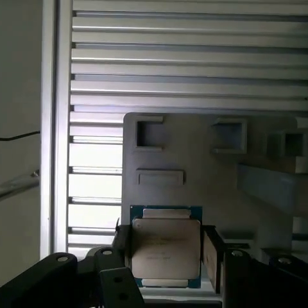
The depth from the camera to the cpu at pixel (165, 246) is 0.155 metres.
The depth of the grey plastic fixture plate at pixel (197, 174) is 0.319 metres.
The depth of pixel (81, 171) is 0.325 metres.
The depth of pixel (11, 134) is 1.154 metres.
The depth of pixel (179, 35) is 0.321 metres.
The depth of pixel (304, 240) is 0.329 metres.
